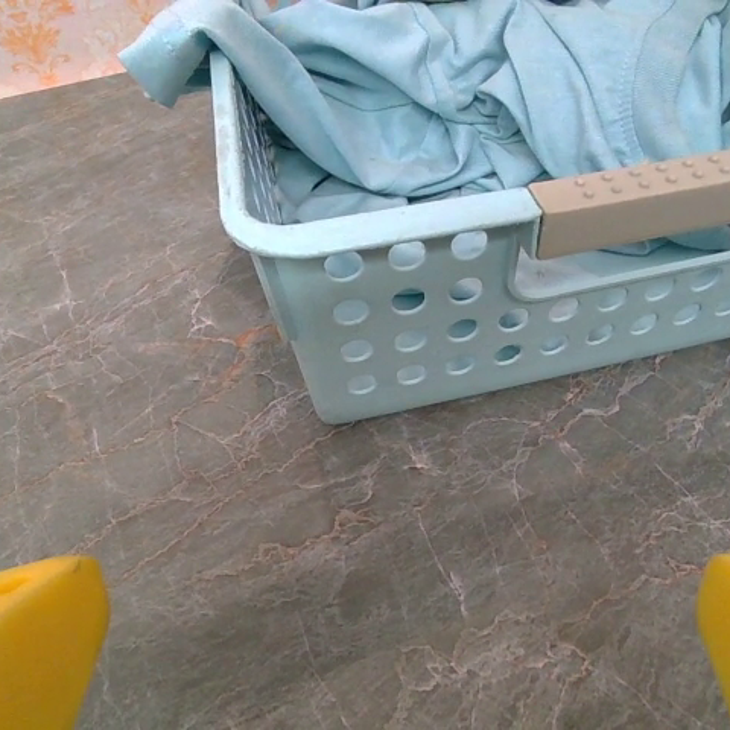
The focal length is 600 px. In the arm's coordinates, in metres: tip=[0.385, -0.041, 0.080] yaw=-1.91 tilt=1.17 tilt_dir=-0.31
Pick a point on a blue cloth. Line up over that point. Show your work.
Blue cloth: pixel (402, 102)
Spot straight below the gripper: (423, 684)
Gap right in the picture ≈ 0.000 m
Gap up in the picture ≈ 0.201 m
Picture right, in the arm's axes = (cos(yaw), sin(yaw)) = (cos(-1.91), sin(-1.91)) = (-0.333, -0.943)
Picture up, in the arm's axes = (-sin(yaw), cos(yaw)) = (0.943, -0.333)
Move = gap right * picture right + gap up * picture up = 0.000 * (-0.333, -0.943) + 0.201 * (0.943, -0.333) = (0.190, -0.067) m
Goal = tip + move = (0.385, -0.041) + (0.190, -0.067) = (0.575, -0.108) m
Length of the move = sqrt(0.190^2 + (-0.067)^2) = 0.201 m
Lined up to begin with (within 0.02 m)? 0.201 >= 0.02, so no
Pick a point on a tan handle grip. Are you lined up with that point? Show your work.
Tan handle grip: pixel (595, 212)
Spot straight below the gripper: (423, 684)
Gap right in the picture ≈ 0.042 m
Gap up in the picture ≈ 0.070 m
Picture right, in the arm's axes = (cos(yaw), sin(yaw)) = (cos(-1.91), sin(-1.91)) = (-0.333, -0.943)
Picture up, in the arm's axes = (-sin(yaw), cos(yaw)) = (0.943, -0.333)
Move = gap right * picture right + gap up * picture up = 0.042 * (-0.333, -0.943) + 0.070 * (0.943, -0.333) = (0.052, -0.063) m
Goal = tip + move = (0.385, -0.041) + (0.052, -0.063) = (0.437, -0.104) m
Length of the move = sqrt(0.052^2 + (-0.063)^2) = 0.082 m
Lined up (within 0.02 m)? 0.082 >= 0.02, so no
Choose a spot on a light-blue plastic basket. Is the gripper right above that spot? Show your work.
Light-blue plastic basket: pixel (415, 304)
Spot straight below the gripper: (423, 684)
Gap right in the picture ≈ 0.003 m
Gap up in the picture ≈ 0.075 m
Picture right, in the arm's axes = (cos(yaw), sin(yaw)) = (cos(-1.91), sin(-1.91)) = (-0.333, -0.943)
Picture up, in the arm's axes = (-sin(yaw), cos(yaw)) = (0.943, -0.333)
Move = gap right * picture right + gap up * picture up = 0.003 * (-0.333, -0.943) + 0.075 * (0.943, -0.333) = (0.070, -0.028) m
Goal = tip + move = (0.385, -0.041) + (0.070, -0.028) = (0.455, -0.069) m
Length of the move = sqrt(0.070^2 + (-0.028)^2) = 0.075 m
Lined up (within 0.02 m)? 0.075 >= 0.02, so no
